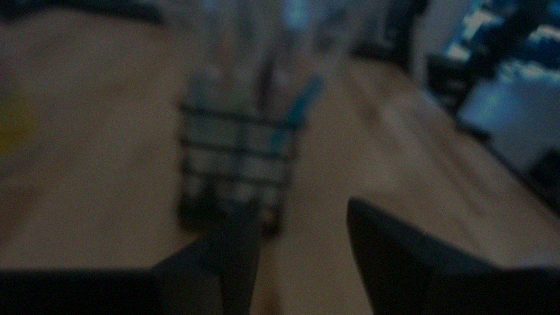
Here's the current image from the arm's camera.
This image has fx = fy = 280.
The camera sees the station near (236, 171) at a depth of 18 centimeters.
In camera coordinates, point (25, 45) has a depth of 40 centimeters.
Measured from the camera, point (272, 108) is 16 centimeters away.
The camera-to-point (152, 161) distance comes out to 26 centimeters.
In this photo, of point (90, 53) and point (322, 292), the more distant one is point (90, 53).
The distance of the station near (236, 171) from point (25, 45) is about 43 centimeters.
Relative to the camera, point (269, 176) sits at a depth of 18 centimeters.
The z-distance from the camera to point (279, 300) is 18 centimeters.
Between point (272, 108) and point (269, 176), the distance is 4 centimeters.
